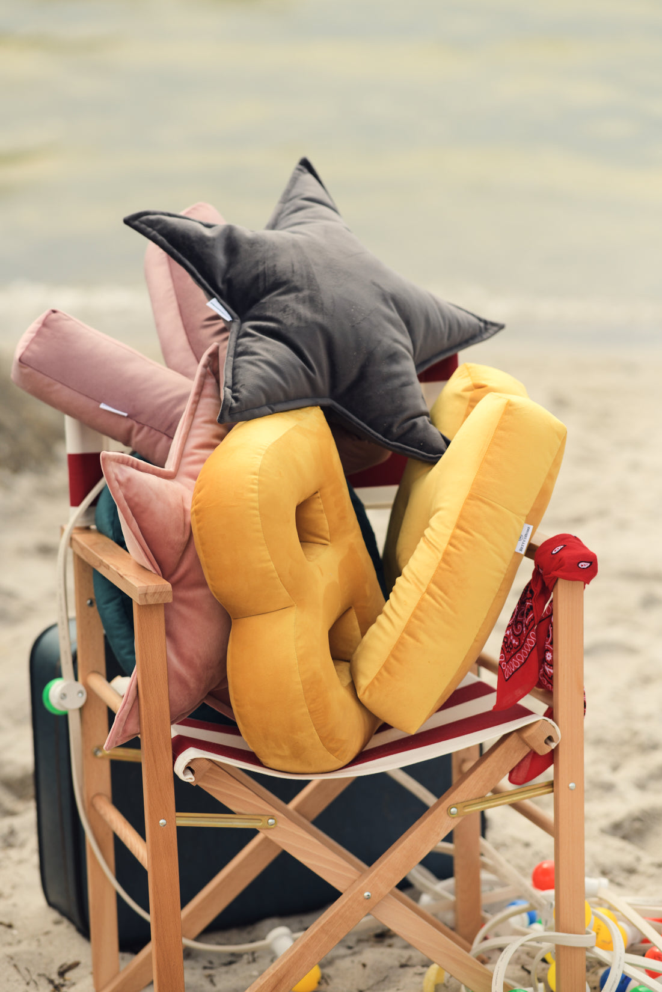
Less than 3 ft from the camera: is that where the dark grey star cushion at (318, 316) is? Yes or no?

no

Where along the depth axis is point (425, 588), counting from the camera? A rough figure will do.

5 ft

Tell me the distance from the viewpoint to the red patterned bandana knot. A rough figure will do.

5 ft

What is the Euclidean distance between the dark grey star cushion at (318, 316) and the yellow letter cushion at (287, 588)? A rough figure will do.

1 ft

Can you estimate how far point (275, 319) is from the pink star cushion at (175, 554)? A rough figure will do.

1 ft

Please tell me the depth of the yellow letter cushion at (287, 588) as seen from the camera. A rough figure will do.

5 ft

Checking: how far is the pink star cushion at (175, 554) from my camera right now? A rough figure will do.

5 ft

